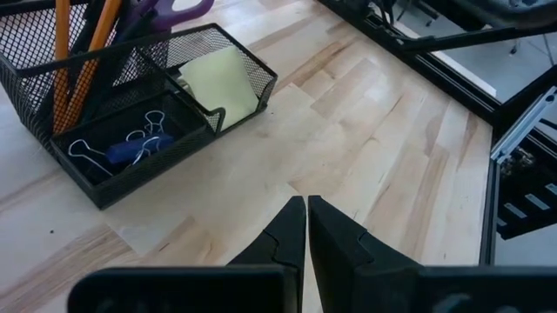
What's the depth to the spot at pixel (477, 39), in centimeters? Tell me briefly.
The camera sees the spot at pixel (477, 39) at a depth of 48.8 cm.
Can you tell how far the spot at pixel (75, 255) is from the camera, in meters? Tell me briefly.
The spot at pixel (75, 255) appears at a camera distance of 0.199 m.
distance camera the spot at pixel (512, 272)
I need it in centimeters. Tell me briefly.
The camera is separated from the spot at pixel (512, 272) by 3.5 cm.
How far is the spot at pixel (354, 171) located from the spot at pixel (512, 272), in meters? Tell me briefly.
The spot at pixel (354, 171) and the spot at pixel (512, 272) are 0.320 m apart.
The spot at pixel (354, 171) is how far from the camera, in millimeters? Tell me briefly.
The distance from the camera to the spot at pixel (354, 171) is 348 mm.
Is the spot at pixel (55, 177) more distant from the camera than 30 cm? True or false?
false
